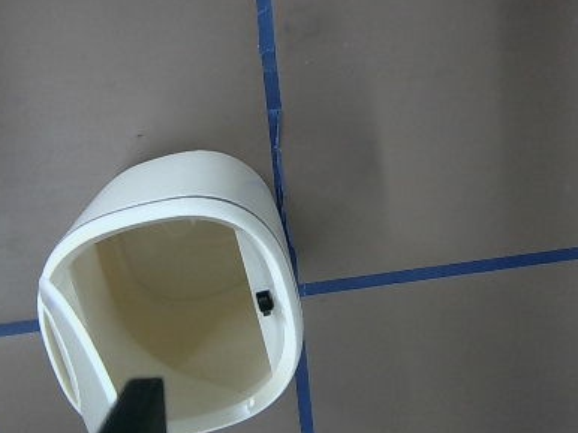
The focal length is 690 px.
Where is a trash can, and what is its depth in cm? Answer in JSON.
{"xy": [169, 283], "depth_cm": 48.4}
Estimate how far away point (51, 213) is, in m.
0.470
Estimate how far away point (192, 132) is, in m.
0.466
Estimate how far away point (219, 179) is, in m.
0.408
